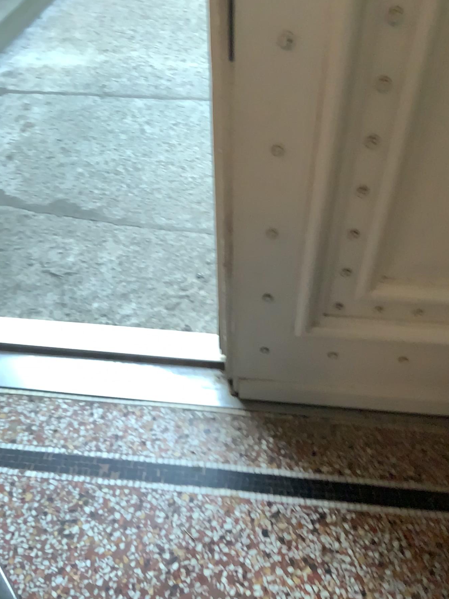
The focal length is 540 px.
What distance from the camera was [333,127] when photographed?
0.95 metres

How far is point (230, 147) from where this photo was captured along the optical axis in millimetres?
1030

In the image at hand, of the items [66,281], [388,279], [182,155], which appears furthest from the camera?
[182,155]

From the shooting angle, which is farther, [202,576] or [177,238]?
[177,238]

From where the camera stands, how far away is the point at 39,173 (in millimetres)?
2431

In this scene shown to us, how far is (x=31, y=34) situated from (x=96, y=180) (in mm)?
1876

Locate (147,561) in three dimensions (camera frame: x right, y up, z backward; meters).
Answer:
(-0.18, -0.60, -1.25)

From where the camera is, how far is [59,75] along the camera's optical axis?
315 centimetres

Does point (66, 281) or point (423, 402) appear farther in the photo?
point (66, 281)

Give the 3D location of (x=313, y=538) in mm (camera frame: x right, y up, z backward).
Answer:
(210, -564, -1272)

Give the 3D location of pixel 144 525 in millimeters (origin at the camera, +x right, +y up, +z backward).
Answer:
(-193, -546, -1302)

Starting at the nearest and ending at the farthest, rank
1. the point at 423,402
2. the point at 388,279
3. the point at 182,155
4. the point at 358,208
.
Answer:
the point at 358,208 → the point at 388,279 → the point at 423,402 → the point at 182,155

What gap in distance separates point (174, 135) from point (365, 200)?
178 centimetres

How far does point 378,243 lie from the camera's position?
1.11m

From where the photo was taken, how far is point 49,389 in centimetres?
158

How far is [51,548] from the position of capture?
49.8 inches

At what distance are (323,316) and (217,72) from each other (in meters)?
0.60

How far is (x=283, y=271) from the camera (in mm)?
1187

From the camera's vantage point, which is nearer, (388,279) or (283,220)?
(283,220)

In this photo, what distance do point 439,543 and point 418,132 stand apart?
36.6 inches

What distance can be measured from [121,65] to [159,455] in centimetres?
261

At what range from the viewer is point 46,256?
6.61 ft

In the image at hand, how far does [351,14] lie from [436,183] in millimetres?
362
